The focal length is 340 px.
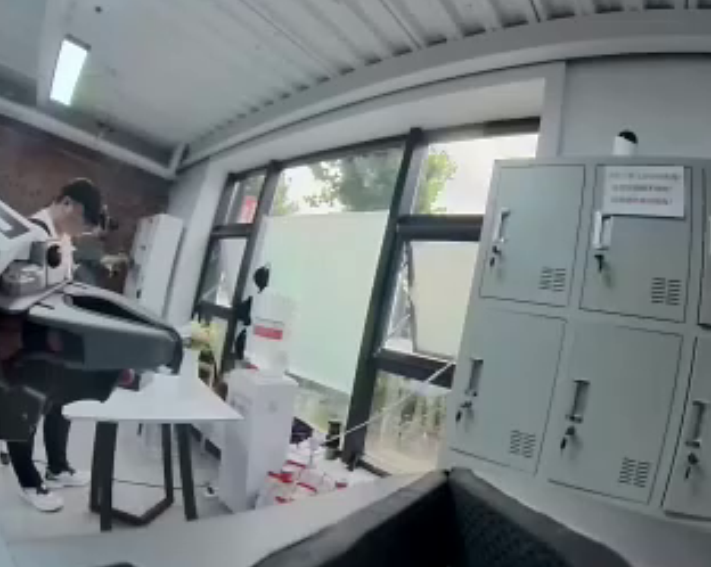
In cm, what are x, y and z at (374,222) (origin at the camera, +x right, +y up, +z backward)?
(12.8, 43.1, -241.5)

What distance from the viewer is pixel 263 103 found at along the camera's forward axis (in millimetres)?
3059

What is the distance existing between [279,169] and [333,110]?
3.798ft

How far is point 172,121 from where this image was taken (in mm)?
3766

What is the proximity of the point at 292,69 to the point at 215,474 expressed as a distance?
299.6 cm

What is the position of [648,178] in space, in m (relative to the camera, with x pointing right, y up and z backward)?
(0.748, 0.297, -0.675)

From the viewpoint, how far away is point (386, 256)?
2151 millimetres

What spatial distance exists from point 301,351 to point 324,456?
0.84 meters

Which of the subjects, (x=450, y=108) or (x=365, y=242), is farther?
(x=365, y=242)

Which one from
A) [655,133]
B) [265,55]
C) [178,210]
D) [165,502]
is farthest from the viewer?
[178,210]

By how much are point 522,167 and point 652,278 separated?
513 mm

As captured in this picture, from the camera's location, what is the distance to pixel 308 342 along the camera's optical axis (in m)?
2.64

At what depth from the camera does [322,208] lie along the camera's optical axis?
2.90 m

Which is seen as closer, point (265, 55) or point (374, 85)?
point (374, 85)

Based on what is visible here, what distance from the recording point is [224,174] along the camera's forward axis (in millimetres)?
4141

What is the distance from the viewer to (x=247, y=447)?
1.84 m

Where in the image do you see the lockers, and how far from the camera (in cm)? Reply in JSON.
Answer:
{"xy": [632, 338], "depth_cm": 63.7}

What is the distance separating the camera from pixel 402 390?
206.5 cm
